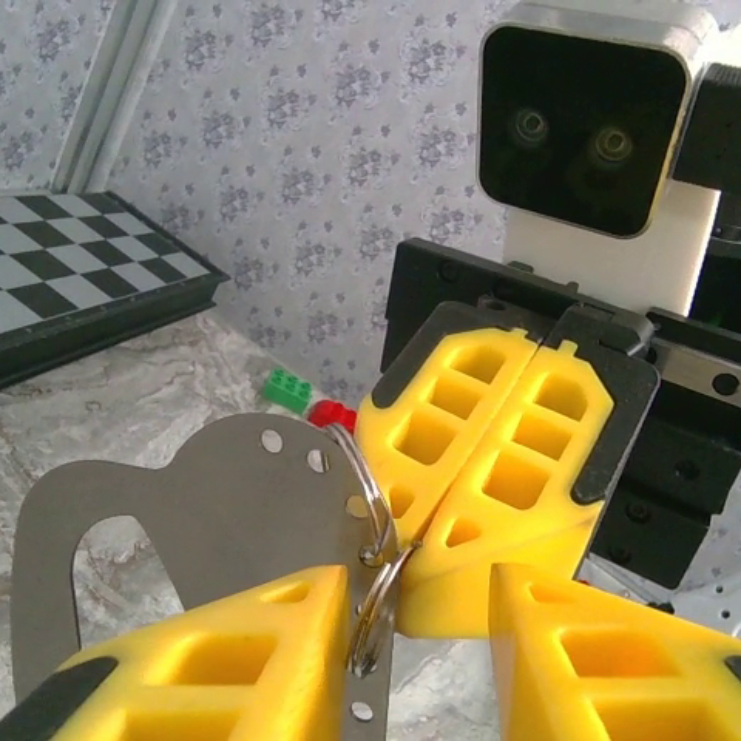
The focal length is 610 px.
fingertip-to-metal plate near x=238, y=516 lateral offset (centimeters)	left by 3
